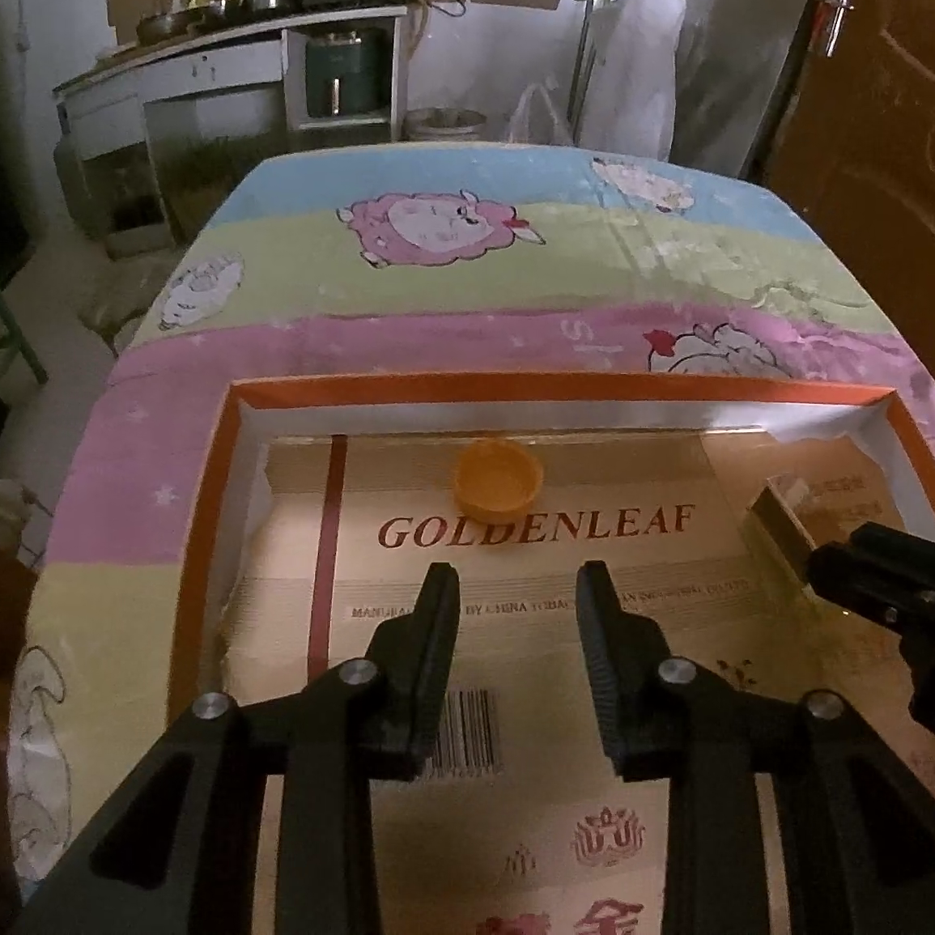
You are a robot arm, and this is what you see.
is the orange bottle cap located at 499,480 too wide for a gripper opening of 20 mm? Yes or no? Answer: yes
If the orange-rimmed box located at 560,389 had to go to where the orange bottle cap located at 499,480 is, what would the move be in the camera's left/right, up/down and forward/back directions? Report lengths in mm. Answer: left: 22, down: 32, back: 9
